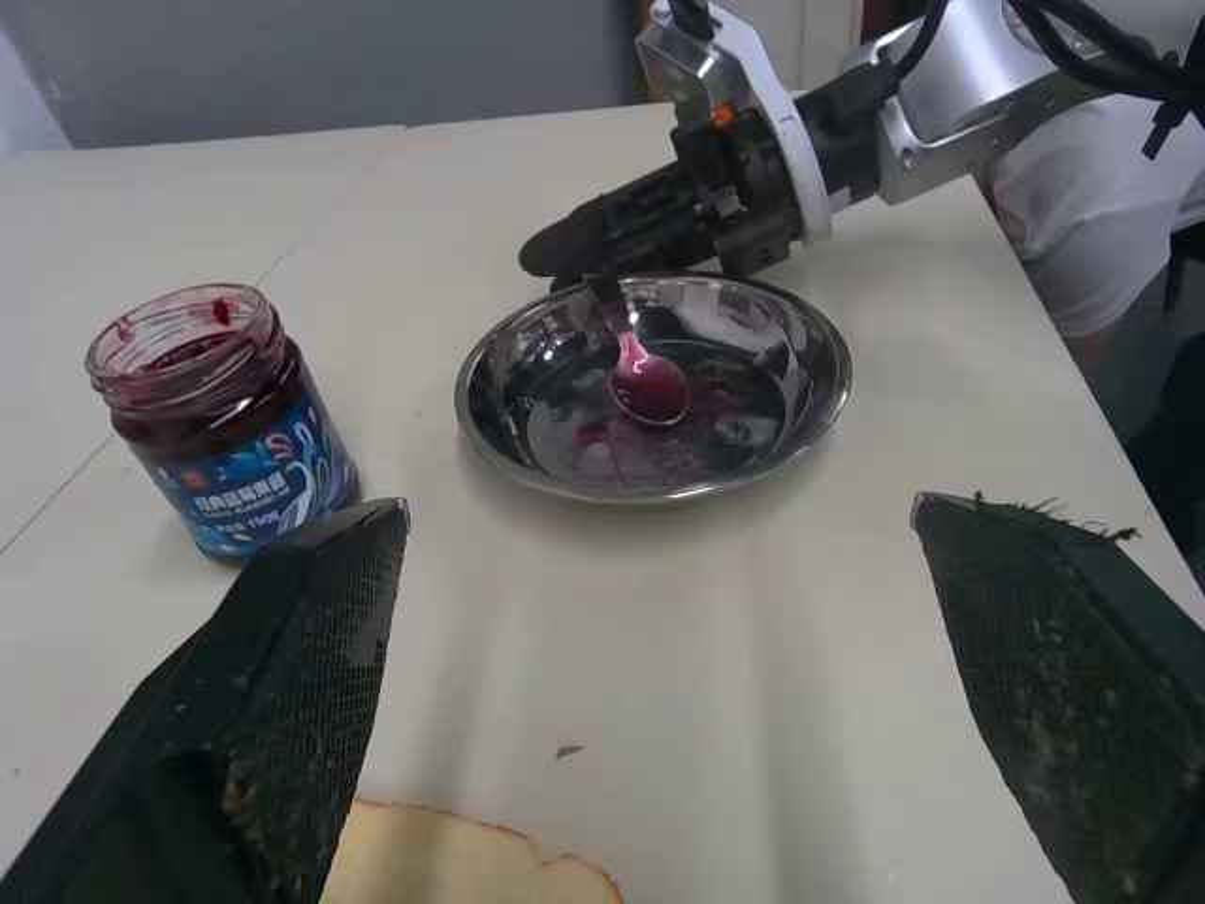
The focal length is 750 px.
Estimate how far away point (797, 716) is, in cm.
18.2
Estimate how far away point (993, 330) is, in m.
0.287
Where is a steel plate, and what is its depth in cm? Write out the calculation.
Pixel: (791, 405)
Edges: (454, 398), (849, 381)
Span in pixels = sqrt((849 - 454)^2 + (398 - 381)^2) = 395 px
True span ≈ 13.2 cm
Distance from the camera = focal length * true span / span in pixels = 750 * 13.2 / 395 = 25.1 cm
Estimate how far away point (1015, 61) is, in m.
0.249
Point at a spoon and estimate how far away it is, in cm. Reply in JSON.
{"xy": [639, 360], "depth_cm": 27.4}
